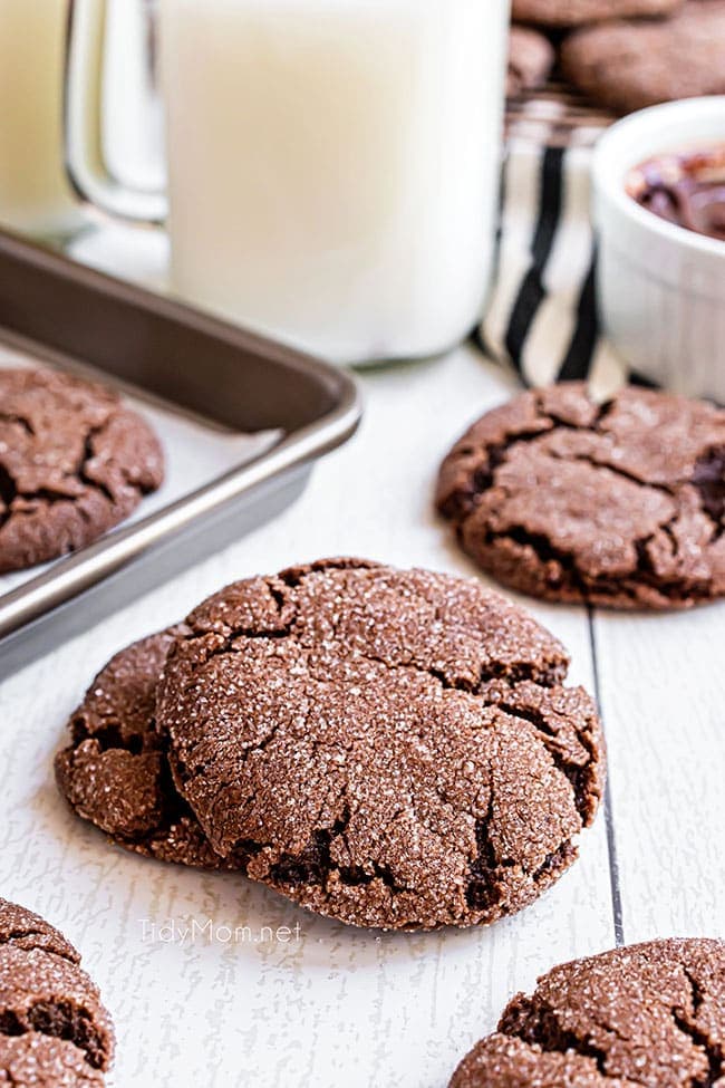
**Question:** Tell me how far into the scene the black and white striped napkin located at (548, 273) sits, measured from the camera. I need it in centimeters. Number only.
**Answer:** 68.6

